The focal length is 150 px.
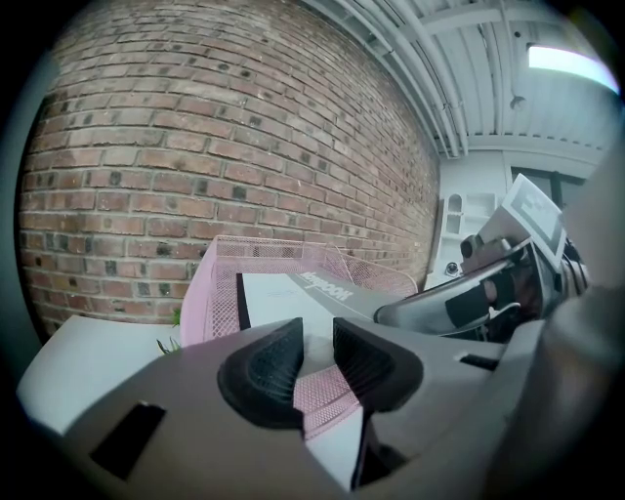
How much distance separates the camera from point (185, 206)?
29.8 centimetres

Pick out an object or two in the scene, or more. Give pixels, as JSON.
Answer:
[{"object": "notebook", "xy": [283, 299]}]

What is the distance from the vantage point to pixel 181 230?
30.3cm

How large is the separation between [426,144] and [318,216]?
1.780m

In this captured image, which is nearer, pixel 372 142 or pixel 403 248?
pixel 372 142

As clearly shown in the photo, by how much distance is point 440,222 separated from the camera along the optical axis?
5.758 ft

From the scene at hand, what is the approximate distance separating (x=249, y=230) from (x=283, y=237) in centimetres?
11.4

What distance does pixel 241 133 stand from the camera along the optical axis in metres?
0.333

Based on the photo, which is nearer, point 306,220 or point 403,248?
point 306,220

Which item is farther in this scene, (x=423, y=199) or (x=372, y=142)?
(x=423, y=199)

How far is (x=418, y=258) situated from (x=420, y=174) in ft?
2.933

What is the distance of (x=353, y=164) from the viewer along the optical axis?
60.4 centimetres

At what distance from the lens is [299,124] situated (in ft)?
1.388

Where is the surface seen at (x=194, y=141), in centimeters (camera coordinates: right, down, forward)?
(-30.9, -27.9, 26.9)

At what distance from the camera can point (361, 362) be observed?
0.244 ft

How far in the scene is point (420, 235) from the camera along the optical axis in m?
1.365

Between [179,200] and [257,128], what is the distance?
0.302 meters

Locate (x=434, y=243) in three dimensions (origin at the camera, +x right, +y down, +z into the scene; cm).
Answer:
(174.9, -6.7, 179.8)
